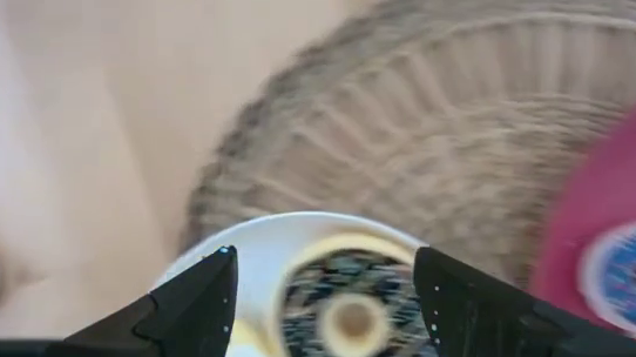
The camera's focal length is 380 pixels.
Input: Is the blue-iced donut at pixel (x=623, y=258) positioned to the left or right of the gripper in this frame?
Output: Right.
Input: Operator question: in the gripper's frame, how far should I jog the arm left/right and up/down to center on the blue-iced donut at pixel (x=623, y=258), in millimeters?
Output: Right 144 mm / down 26 mm.
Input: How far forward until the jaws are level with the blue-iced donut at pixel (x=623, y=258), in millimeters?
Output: 58 mm.
